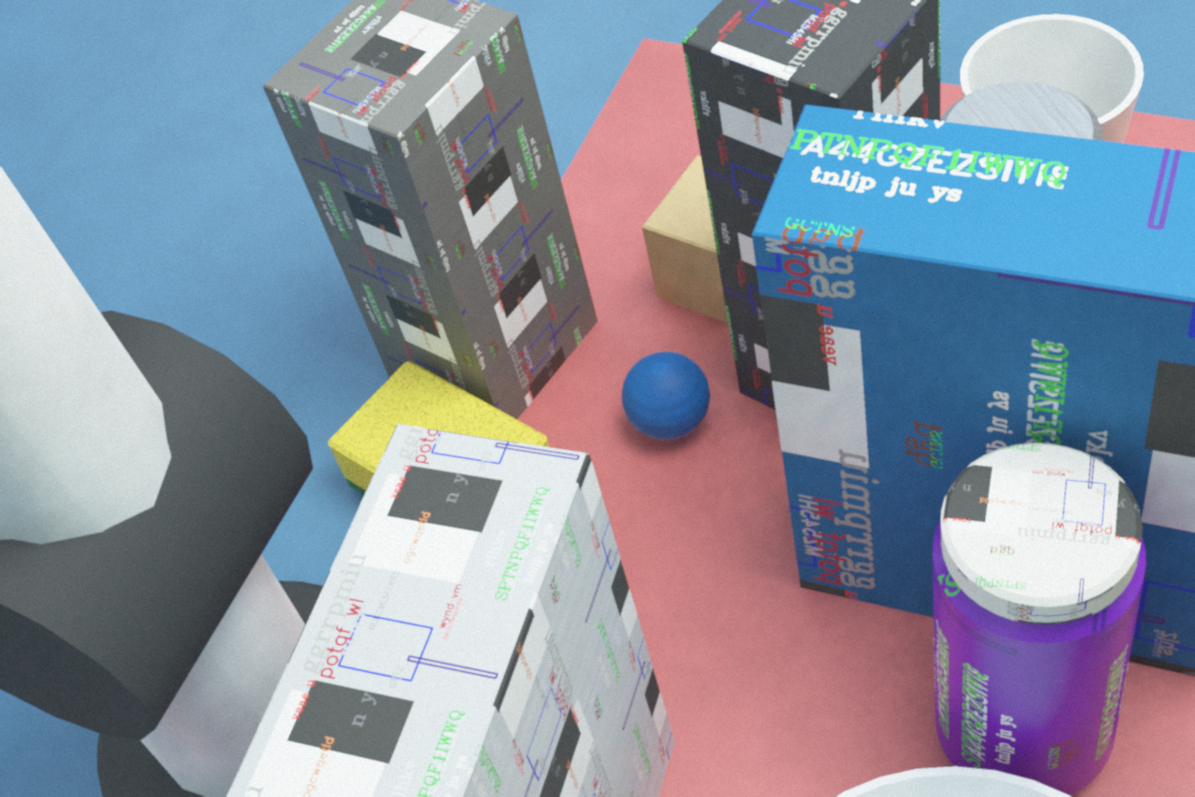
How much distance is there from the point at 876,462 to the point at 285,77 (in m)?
0.275

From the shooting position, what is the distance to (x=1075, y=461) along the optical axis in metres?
0.519

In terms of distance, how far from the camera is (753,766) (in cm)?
63.1

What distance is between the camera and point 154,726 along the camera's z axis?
511 millimetres

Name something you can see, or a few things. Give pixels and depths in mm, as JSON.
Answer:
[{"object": "ball", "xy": [666, 396], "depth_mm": 706}, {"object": "jar", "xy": [1034, 613], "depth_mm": 496}]

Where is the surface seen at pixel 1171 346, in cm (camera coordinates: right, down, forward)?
(17.1, -1.5, 48.2)

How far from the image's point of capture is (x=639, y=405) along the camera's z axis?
0.710 meters

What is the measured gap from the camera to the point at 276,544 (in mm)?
738

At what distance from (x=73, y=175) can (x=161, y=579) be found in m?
0.492

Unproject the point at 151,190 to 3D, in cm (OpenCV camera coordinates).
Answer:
(-24.9, -11.6, 90.3)

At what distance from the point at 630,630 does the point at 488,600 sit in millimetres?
108

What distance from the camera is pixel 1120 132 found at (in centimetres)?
70.5

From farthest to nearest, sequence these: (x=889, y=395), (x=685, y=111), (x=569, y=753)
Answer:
(x=685, y=111), (x=889, y=395), (x=569, y=753)

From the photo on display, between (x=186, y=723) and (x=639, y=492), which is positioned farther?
(x=639, y=492)

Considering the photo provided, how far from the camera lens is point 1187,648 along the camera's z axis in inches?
23.94

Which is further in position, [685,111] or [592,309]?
[685,111]

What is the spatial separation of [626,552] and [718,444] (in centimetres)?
6.8

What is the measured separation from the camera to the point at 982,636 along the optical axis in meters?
0.516
